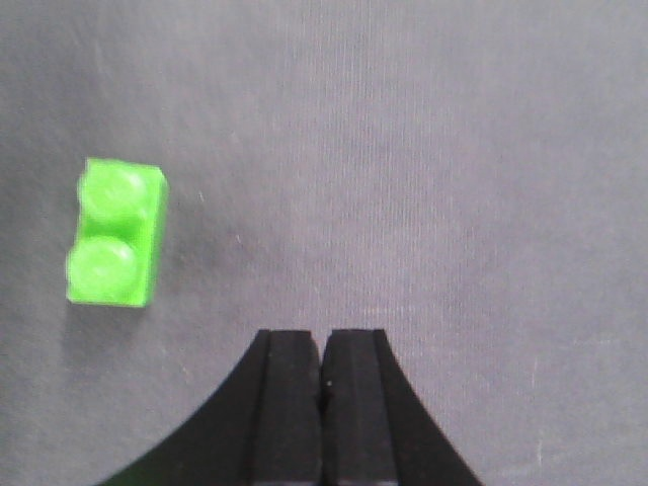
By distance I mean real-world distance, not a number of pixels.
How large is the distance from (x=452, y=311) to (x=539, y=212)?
80 mm

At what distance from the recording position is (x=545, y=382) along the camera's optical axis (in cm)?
28.2

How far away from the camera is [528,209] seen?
292mm

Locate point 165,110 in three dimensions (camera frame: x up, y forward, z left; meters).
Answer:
(0.057, 0.258, 0.077)

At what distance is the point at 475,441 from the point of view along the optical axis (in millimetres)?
271

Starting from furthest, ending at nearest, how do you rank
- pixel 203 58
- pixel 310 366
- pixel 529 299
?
pixel 529 299 → pixel 203 58 → pixel 310 366

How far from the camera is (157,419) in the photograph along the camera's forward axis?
244 mm

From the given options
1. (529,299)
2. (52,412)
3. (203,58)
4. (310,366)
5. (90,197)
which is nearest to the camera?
(310,366)

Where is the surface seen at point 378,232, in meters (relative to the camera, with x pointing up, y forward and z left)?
(-0.006, 0.273, -0.035)

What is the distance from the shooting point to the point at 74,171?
251mm

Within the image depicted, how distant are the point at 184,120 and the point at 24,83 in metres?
0.079

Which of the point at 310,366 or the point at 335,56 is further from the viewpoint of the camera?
the point at 335,56

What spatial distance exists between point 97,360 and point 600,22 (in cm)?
35.0

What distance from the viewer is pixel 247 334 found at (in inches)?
10.00

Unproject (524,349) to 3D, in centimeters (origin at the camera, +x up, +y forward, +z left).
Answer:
(-7.3, 28.2, -11.8)

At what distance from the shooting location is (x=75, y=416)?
238 millimetres

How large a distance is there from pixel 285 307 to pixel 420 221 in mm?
89

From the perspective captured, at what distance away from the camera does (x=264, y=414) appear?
0.081 meters

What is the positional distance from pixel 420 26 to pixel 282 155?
0.112m

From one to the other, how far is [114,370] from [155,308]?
0.113 feet

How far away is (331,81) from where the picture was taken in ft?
0.907

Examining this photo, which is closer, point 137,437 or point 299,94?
point 137,437

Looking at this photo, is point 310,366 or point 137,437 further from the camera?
point 137,437
